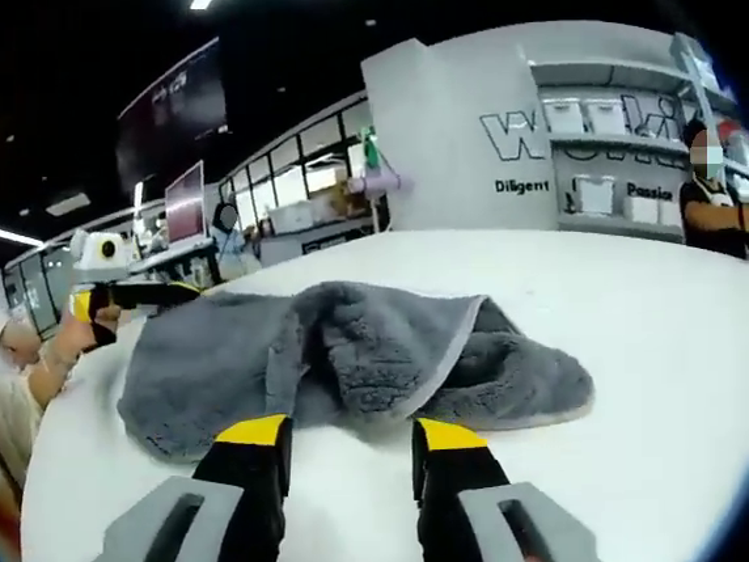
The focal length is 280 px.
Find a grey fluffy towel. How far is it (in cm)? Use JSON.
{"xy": [372, 354], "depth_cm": 16.4}
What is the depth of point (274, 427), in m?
0.09
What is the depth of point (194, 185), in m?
0.71
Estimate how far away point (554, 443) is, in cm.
10.7
